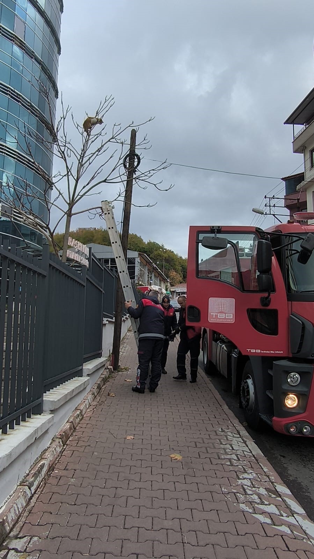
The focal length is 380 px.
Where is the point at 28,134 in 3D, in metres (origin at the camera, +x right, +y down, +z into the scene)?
(-2.57, -2.91, 7.57)

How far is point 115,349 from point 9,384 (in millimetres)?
6201

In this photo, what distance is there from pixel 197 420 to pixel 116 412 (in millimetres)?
1171

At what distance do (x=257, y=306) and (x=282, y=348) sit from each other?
1.97 ft

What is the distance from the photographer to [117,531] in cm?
262

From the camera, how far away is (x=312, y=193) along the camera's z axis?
90.7ft

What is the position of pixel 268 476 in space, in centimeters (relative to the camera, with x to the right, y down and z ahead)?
(106, 188, 362)

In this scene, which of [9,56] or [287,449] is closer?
[287,449]

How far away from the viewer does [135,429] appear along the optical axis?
481 centimetres

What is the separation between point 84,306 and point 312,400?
11.1 ft

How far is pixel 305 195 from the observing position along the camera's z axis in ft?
107

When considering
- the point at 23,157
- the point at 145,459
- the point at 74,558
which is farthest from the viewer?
the point at 23,157

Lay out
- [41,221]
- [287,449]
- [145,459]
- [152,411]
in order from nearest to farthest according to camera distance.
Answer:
[145,459]
[287,449]
[152,411]
[41,221]

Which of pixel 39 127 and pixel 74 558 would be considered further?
pixel 39 127

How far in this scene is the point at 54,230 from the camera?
760 centimetres

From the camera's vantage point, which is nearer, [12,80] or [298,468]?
[298,468]

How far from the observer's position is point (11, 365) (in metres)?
2.86

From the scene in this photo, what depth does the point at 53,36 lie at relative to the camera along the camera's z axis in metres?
40.6

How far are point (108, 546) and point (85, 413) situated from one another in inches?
116

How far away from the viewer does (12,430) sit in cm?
294

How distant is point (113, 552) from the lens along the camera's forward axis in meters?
2.42

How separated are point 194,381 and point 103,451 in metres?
4.13

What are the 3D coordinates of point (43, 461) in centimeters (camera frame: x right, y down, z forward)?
(-100, 160, 332)
